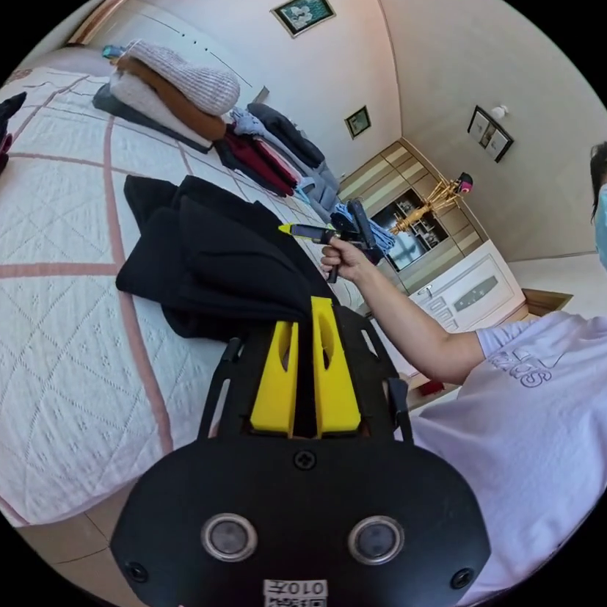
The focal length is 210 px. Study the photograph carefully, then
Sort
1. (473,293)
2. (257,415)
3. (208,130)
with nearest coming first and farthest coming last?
1. (257,415)
2. (208,130)
3. (473,293)

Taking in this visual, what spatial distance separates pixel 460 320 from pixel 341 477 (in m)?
3.322

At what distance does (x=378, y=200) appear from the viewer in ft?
14.875

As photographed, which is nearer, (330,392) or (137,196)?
(330,392)

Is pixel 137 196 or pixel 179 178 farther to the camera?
pixel 179 178

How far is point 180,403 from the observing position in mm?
149

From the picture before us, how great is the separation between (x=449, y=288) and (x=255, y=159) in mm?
2976

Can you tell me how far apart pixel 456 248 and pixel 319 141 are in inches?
147.68

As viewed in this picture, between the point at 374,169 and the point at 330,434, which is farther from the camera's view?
the point at 374,169

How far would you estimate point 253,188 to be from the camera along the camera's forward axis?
71.3 cm

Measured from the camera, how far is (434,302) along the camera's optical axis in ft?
8.694

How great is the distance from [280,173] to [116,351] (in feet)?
2.960

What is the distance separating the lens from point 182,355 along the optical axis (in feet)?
0.578

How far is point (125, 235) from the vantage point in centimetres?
18.0

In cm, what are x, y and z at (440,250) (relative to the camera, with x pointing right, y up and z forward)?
(322.7, 122.7, 413.6)

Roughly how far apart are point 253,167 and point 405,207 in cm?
491.6

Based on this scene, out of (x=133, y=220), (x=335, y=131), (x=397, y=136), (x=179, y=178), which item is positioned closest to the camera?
(x=133, y=220)

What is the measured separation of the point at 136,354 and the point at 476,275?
347.1 cm

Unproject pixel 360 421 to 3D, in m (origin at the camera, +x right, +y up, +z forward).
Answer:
(0.020, -0.041, 0.063)

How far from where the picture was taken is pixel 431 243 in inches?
166.82

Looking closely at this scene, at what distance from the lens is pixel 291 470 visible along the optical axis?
4.4cm

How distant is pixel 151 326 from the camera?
0.163 m

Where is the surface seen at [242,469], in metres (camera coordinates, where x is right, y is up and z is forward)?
(-0.016, -0.045, 0.043)
